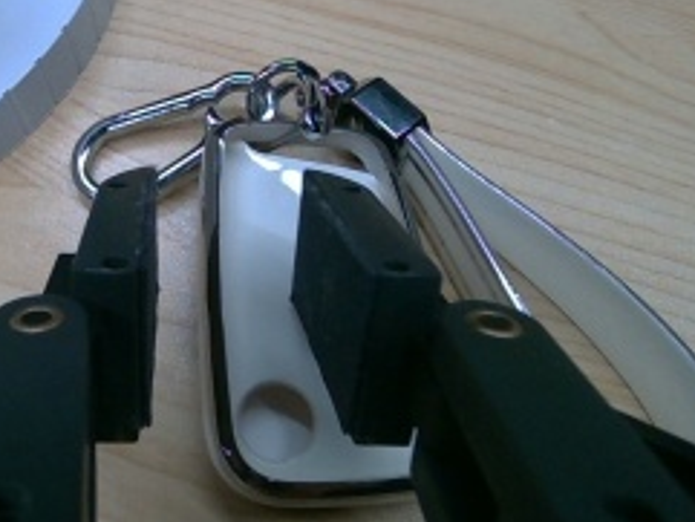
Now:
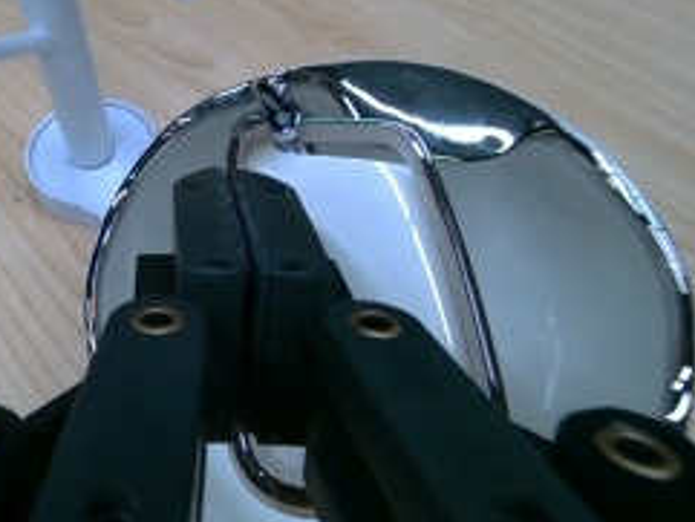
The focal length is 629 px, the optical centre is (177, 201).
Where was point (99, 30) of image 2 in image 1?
out of view
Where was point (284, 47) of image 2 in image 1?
out of view
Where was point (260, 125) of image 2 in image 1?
moved
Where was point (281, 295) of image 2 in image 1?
on the gripper
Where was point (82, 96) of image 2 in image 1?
out of view
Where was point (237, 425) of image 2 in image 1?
on the gripper
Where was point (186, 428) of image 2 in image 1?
on the gripper
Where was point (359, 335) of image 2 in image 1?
on the gripper
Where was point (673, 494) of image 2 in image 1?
on the gripper
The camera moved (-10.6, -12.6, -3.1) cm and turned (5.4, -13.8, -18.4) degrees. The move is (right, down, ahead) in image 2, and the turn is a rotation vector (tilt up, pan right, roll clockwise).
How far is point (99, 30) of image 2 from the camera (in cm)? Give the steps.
In image 1: out of view, so can't triangulate
Depth ≈ 33.3 cm
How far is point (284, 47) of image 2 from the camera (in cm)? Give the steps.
In image 1: out of view, so can't triangulate
Depth ≈ 31.4 cm
